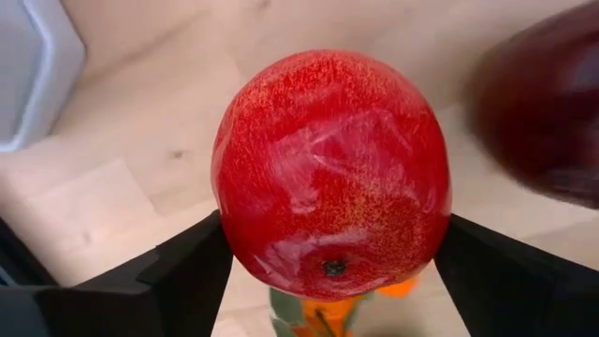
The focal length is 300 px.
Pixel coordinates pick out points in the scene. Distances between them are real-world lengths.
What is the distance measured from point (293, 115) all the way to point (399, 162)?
0.028m

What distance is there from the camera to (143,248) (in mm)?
209

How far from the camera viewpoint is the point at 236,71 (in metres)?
0.160

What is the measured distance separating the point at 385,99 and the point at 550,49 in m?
0.055

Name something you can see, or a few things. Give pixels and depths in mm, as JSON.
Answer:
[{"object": "red apple", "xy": [332, 173], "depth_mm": 71}]

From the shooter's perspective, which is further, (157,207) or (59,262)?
(59,262)

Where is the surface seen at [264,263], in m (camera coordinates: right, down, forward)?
(-0.010, 0.025, 0.082)

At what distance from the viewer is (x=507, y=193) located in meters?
0.171

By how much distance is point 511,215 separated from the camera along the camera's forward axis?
6.91 inches

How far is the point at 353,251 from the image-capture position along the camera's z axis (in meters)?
0.075

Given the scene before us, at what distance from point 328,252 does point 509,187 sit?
145 mm

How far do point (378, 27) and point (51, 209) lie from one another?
0.235 metres

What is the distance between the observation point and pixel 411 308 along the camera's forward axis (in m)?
0.207

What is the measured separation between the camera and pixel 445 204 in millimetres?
83

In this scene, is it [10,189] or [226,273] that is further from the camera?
[10,189]

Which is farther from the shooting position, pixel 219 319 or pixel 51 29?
pixel 219 319

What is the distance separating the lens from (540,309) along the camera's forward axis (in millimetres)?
60

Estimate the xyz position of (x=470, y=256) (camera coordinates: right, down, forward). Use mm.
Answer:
(45, 23, 81)
